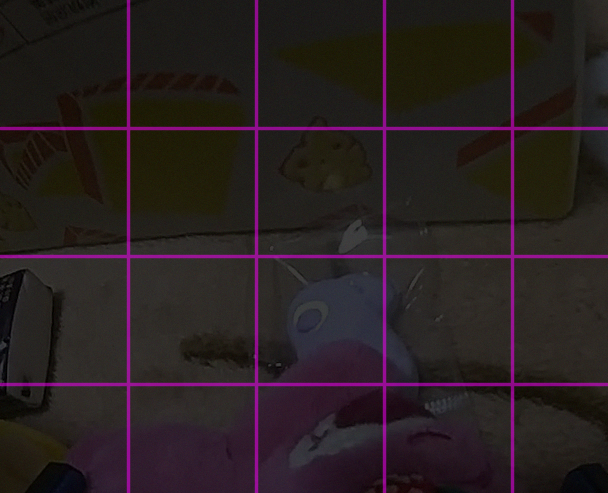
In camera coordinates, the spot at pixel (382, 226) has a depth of 16.0 cm.
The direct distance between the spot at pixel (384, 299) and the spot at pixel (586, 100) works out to 9.7 cm.
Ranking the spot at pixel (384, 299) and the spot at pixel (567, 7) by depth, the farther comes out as the spot at pixel (384, 299).
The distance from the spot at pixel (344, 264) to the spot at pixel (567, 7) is 9.5 cm.
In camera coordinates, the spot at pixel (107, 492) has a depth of 9.2 cm.
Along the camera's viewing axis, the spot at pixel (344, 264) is 16.0 cm out.
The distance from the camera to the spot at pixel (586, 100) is 16.1 cm.
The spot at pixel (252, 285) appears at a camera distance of 16.7 cm.
